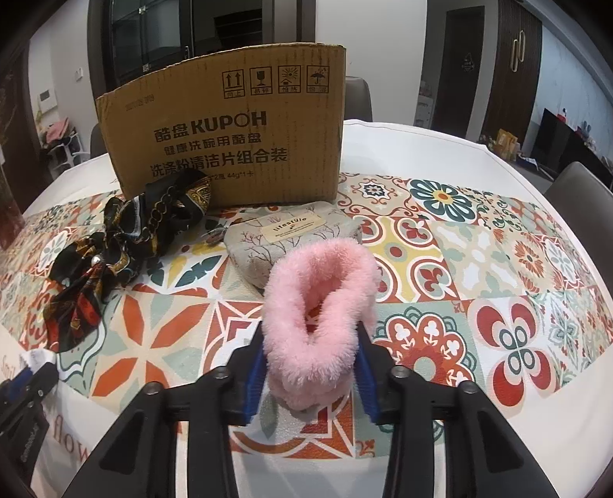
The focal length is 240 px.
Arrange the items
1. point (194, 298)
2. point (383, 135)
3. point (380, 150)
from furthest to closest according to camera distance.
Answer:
point (383, 135) → point (380, 150) → point (194, 298)

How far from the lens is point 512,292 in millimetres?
155

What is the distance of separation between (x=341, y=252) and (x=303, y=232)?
5.6 centimetres

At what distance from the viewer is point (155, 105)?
14.5 centimetres

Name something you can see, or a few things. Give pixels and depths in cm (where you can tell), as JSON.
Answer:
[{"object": "fluffy pink headband", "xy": [322, 276], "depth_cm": 12.7}, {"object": "round table", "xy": [552, 430]}, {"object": "grey fabric pouch", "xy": [294, 237], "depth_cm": 16.0}, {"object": "open cardboard box", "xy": [236, 132], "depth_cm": 17.6}]

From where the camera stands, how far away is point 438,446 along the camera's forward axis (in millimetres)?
83

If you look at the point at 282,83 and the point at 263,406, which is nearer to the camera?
the point at 263,406

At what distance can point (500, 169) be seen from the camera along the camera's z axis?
37.7cm

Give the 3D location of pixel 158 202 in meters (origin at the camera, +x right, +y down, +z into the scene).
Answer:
(-0.116, -0.038, 0.160)

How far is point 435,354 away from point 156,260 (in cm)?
23.1

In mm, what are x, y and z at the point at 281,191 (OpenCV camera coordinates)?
(-24, -54, 221)

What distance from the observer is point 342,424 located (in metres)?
0.099

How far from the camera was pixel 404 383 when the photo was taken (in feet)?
0.217

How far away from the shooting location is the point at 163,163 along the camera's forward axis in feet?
0.606

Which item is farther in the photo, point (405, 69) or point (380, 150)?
point (405, 69)

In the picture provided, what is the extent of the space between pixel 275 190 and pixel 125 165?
0.520 feet

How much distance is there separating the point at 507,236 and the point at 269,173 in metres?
0.276

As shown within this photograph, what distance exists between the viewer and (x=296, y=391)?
0.285ft
